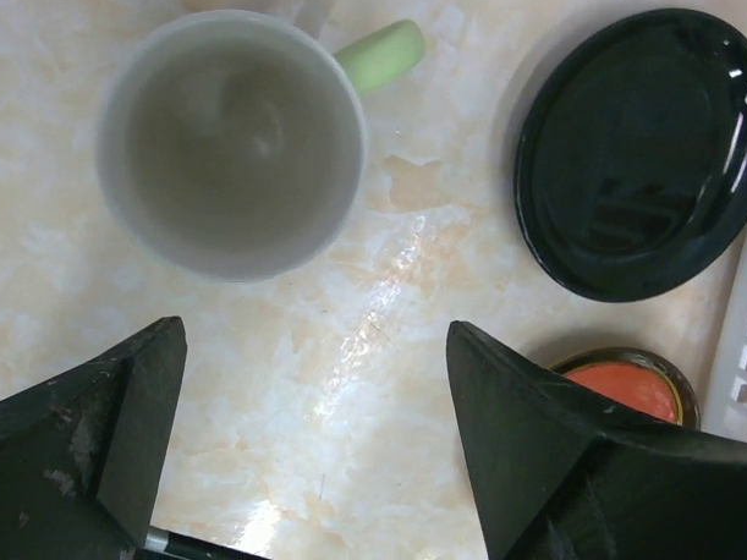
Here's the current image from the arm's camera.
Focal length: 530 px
Q: Should a rope on the dark plate at (647, 151) be pulled leftwards to centre it in the frame?
A: Yes.
Q: Sliding the dark plate at (647, 151) straight sideways out of the frame, which way is the shorter trip, right or left?
A: Right.
